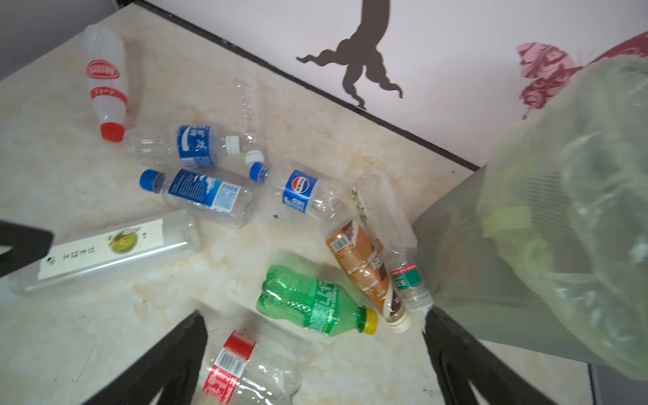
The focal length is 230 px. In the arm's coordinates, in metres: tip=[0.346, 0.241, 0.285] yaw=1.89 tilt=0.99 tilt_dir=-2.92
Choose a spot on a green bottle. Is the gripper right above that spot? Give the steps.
Green bottle: pixel (300, 298)
Spot straight below the gripper: (283, 326)
Gap right in the image ≈ 0.017 m
Gap up in the image ≈ 0.029 m
Image right, in the arm's axes = (cos(yaw), sin(yaw)) = (cos(1.89), sin(1.89)) = (-0.314, 0.949)
Image up, in the arm's axes = (-sin(yaw), cos(yaw)) = (-0.949, -0.314)
Move = gap right × image right + gap up × image up = 0.017 × (-0.314, 0.949) + 0.029 × (-0.949, -0.314) = (-0.033, 0.007) m
Target = tip + move = (0.346, 0.241) + (-0.033, 0.007) = (0.313, 0.248) m
Distance to move = √((-0.033)² + 0.007²) = 0.034 m
Lined up (within 0.02 m)? 0.034 ≥ 0.02, so no
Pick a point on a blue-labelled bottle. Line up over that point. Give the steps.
Blue-labelled bottle: pixel (307, 190)
Spot straight below the gripper: (283, 326)
Gap right in the image ≈ 0.022 m
Gap up in the image ≈ 0.173 m
Image right, in the arm's axes = (cos(yaw), sin(yaw)) = (cos(1.89), sin(1.89)) = (-0.314, 0.949)
Image up, in the arm's axes = (-sin(yaw), cos(yaw)) = (-0.949, -0.314)
Move = gap right × image right + gap up × image up = 0.022 × (-0.314, 0.949) + 0.173 × (-0.949, -0.314) = (-0.171, -0.033) m
Target = tip + move = (0.346, 0.241) + (-0.171, -0.033) = (0.175, 0.208) m
Distance to move = √((-0.171)² + (-0.033)²) = 0.174 m
Lined up already (within 0.02 m)? 0.174 ≥ 0.02, so no
